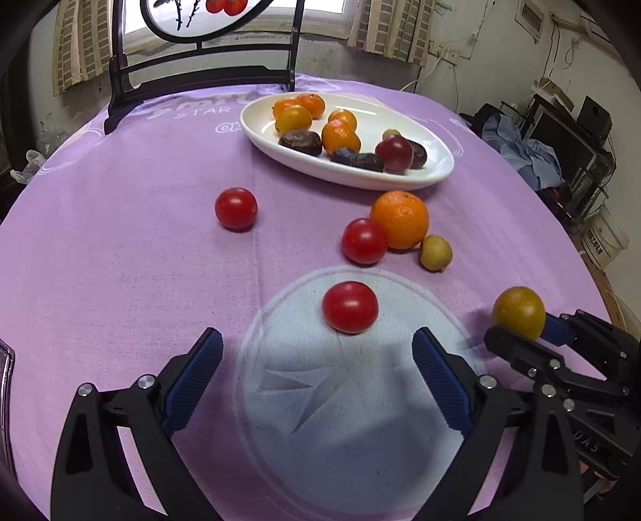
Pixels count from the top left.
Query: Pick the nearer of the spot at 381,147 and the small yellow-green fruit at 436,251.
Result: small yellow-green fruit at 436,251
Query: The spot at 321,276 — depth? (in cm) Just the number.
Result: 15.8
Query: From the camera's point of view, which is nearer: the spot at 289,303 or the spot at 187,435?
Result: spot at 187,435
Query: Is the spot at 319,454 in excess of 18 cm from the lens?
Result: No.
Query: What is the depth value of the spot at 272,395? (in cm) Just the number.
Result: 11.0
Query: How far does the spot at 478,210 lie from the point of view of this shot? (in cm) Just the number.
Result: 24.0
